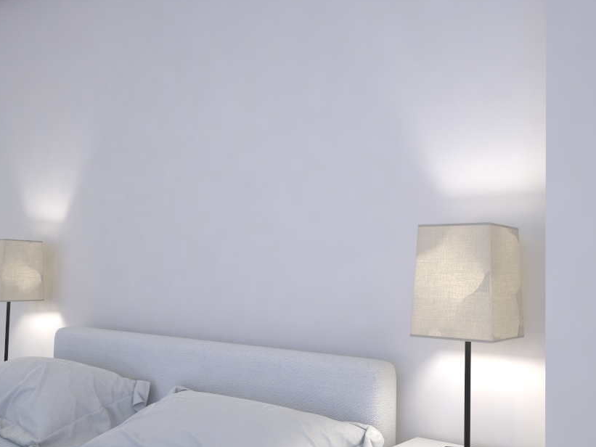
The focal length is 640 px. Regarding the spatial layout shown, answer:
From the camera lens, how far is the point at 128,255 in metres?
2.71

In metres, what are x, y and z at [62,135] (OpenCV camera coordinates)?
(-1.11, -0.41, 3.09)

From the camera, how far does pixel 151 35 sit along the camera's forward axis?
272 centimetres

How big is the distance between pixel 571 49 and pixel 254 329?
137 centimetres

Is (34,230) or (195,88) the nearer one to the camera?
(195,88)

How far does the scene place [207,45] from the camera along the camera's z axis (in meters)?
2.50

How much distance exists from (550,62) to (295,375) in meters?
1.10

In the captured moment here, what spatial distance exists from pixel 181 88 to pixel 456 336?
5.22ft

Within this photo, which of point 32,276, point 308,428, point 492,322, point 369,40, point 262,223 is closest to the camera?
point 492,322

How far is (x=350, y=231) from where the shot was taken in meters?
2.01

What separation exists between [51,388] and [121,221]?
818 millimetres

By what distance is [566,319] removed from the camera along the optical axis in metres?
1.30

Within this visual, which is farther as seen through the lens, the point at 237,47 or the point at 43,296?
the point at 43,296

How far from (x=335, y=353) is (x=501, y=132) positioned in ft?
2.75

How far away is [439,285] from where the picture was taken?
1.51m

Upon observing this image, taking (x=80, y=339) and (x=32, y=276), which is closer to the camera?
(x=80, y=339)

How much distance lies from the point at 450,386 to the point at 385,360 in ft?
0.71

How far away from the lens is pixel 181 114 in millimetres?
2562

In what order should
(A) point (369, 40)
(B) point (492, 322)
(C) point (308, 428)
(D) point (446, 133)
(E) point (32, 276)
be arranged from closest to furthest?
1. (B) point (492, 322)
2. (C) point (308, 428)
3. (D) point (446, 133)
4. (A) point (369, 40)
5. (E) point (32, 276)

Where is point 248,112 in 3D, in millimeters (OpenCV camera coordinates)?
(-176, -398, 2333)

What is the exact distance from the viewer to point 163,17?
2.68 m

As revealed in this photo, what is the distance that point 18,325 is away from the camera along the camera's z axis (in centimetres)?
321

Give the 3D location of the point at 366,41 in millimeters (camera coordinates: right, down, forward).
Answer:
(218, -572, 2031)
